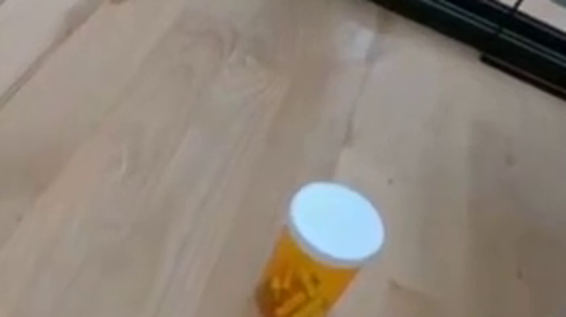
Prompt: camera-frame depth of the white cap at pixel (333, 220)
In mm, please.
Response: 286

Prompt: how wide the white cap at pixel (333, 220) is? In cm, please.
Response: 4.3

